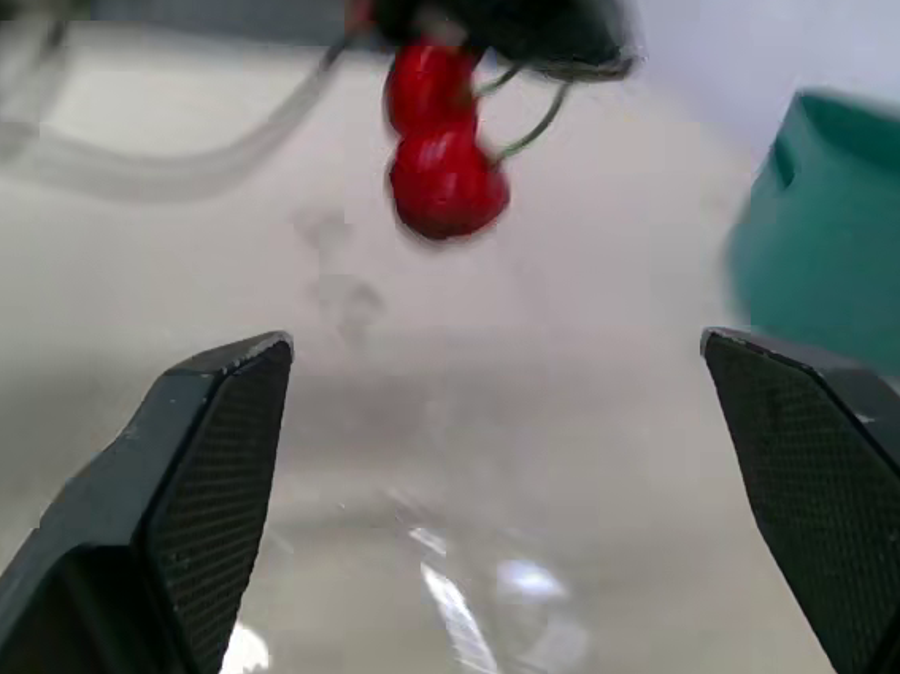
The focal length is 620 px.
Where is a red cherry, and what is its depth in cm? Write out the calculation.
Position in the image: (451, 192)
Opposite edges: (434, 129), (462, 237)
Span in pixels = sqrt((462 - 434)^2 + (237 - 129)^2) = 112 px
Physical span ≈ 3.0 cm
Depth = focal length * physical span / span in pixels = 620 * 3.0 / 112 = 16.6 cm
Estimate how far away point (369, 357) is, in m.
0.381
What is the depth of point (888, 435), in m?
0.065
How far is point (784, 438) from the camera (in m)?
0.079
